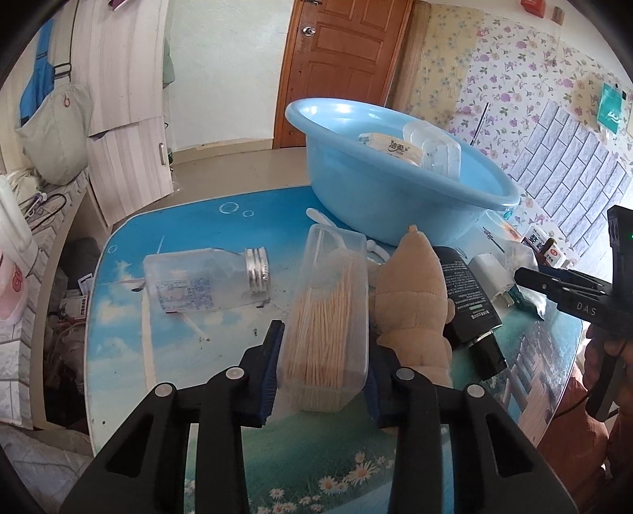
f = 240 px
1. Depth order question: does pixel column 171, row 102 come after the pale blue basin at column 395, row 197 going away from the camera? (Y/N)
Y
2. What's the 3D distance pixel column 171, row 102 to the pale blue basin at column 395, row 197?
~1492 millimeters
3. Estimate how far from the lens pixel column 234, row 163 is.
~1332 millimeters
